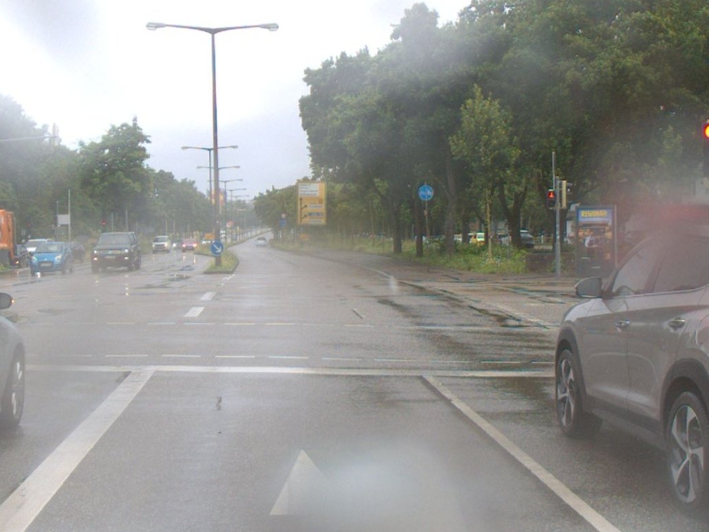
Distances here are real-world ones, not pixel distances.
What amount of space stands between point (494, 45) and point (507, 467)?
4591cm

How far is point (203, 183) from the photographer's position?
4708 cm

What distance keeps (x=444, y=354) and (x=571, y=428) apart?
6803mm

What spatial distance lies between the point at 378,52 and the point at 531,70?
14.6 metres

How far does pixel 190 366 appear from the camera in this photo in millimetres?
13664

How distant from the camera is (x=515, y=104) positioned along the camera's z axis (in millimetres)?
54697

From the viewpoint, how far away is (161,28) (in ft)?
153

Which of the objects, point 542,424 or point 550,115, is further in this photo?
point 550,115

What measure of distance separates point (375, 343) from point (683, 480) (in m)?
11.2

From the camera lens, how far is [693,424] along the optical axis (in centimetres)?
596

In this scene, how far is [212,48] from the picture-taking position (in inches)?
1851

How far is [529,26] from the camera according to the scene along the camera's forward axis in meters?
52.3

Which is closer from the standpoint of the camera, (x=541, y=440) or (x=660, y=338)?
(x=660, y=338)

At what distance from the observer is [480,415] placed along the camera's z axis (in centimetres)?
1001

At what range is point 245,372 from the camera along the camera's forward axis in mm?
13018

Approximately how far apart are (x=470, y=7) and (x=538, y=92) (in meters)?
14.4

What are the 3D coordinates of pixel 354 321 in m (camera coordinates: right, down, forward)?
(-0.01, 0.96, 20.47)

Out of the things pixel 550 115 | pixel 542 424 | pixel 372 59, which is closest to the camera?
pixel 542 424

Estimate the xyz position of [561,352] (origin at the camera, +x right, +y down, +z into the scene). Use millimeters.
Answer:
(1735, 686, 9474)

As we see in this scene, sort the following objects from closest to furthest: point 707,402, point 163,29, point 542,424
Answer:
point 707,402 < point 542,424 < point 163,29

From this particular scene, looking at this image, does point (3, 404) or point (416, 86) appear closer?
point (3, 404)

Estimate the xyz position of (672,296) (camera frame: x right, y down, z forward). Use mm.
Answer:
(2013, 183, 7180)

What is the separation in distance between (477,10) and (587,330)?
5944 centimetres
